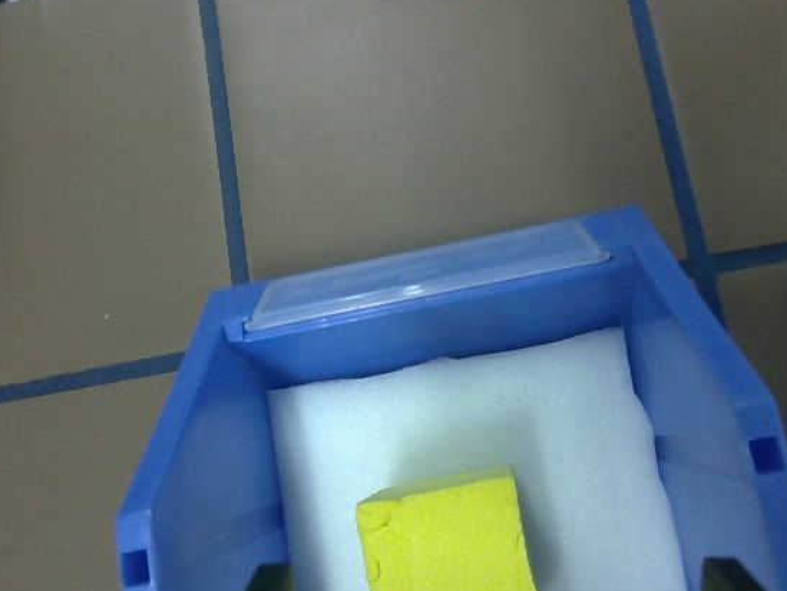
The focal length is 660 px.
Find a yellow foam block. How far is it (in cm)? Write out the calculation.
Location: (449, 571)
Opposite edges: (369, 583), (527, 558)
Size in pixels = √((527 − 369)² + (583 − 558)²) = 160 px
Actual size ≈ 5.8 cm
Distance from the camera = focal length × actual size ÷ size in pixels = 660 × 5.8 ÷ 160 = 23.9 cm
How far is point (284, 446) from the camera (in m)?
0.310
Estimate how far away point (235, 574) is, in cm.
25.4
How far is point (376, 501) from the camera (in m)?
0.247
